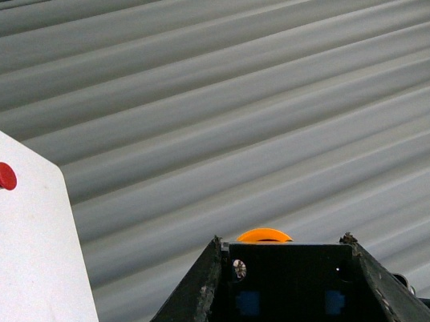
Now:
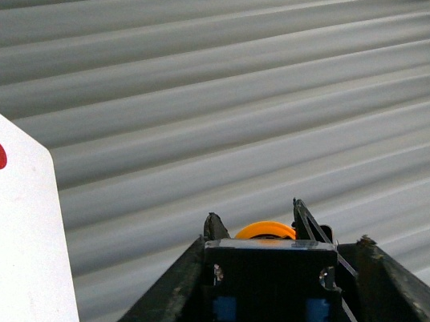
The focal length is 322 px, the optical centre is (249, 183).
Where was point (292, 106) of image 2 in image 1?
[294, 102]
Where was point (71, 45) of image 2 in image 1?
[73, 62]
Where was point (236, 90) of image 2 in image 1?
[237, 92]
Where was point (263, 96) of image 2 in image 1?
[265, 95]
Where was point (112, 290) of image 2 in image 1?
[131, 298]
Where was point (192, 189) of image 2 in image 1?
[201, 193]
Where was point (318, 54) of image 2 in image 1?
[316, 48]
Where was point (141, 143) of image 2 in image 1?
[148, 152]
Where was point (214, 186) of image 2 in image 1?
[223, 188]
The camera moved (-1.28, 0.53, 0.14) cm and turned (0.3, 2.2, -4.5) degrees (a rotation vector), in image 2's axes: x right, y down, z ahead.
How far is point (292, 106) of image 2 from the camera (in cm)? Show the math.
Same point in image 1: (294, 102)
Lens distortion: small
With the camera's turn undone = (294, 102) rotated by (-0.3, -2.2, 4.5) degrees = (288, 107)
Parallax in x = 288 - 292 = -4 px, too small to triangulate
Estimated depth ≈ 108.1 cm
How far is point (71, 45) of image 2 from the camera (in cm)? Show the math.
Same point in image 1: (73, 62)
Lens distortion: small
With the camera's turn undone = (73, 62) rotated by (-0.3, -2.2, 4.5) degrees = (67, 47)
Parallax in x = 67 - 71 = -4 px, too small to triangulate
Estimated depth ≈ 97.6 cm
